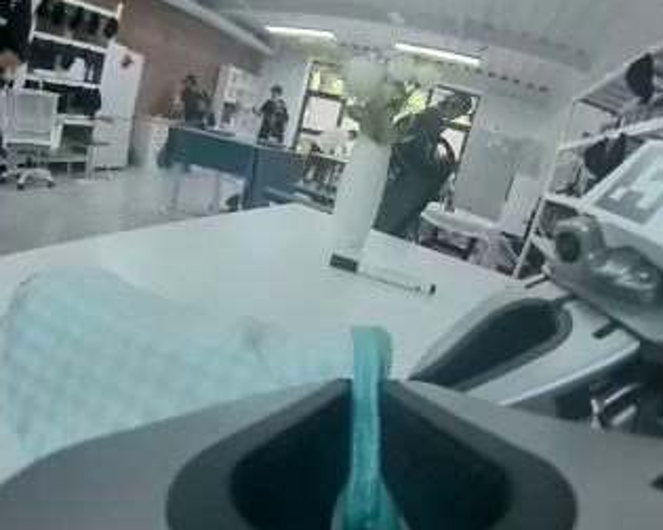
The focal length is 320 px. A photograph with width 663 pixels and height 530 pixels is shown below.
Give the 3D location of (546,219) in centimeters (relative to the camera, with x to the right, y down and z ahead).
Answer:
(207.0, -40.5, 265.7)

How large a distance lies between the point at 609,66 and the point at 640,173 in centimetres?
427.2

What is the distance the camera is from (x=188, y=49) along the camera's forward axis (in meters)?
4.119

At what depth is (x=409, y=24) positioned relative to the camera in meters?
3.357

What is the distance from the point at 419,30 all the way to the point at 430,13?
261 millimetres

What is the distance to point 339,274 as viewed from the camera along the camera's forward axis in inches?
16.12

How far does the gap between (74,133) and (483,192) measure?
5888 millimetres

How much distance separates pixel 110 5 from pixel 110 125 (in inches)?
61.21

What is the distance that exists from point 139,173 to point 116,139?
50.9 cm

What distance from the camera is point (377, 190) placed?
19.58 inches

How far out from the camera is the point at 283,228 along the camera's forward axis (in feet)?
1.741

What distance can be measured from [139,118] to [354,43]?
324.9 cm

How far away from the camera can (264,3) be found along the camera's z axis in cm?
379.3

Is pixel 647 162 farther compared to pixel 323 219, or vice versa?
pixel 323 219

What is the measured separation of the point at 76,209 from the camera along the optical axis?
226.0 centimetres

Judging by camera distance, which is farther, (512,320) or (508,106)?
(508,106)

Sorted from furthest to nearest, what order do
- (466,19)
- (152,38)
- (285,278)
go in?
(152,38), (466,19), (285,278)

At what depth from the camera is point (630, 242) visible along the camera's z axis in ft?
0.363

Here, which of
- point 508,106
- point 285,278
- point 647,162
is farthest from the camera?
point 508,106

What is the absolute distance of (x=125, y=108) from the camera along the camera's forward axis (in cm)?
333.5

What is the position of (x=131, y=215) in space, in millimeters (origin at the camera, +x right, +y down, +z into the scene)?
(-1696, -385, 2466)

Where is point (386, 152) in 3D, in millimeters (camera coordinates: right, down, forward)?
(86, -179, 478)

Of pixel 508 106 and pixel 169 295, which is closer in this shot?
pixel 169 295
